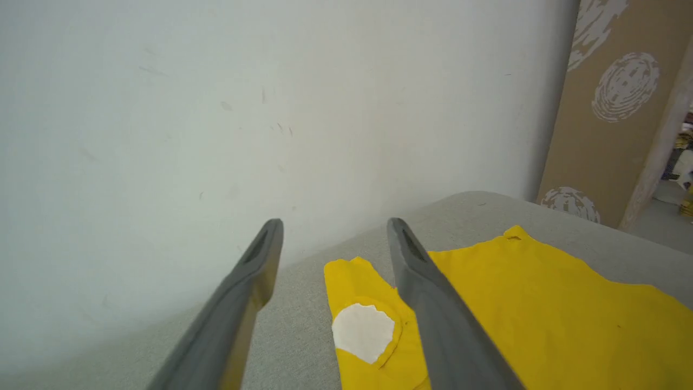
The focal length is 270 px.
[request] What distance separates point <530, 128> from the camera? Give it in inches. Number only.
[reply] 34.4
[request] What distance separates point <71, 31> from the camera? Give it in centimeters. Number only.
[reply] 31.9
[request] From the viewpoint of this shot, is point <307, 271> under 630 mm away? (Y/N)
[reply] Y
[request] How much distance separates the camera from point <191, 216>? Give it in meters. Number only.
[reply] 0.463
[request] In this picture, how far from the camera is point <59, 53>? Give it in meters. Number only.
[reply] 0.320
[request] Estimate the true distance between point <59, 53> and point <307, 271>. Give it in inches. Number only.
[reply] 17.3
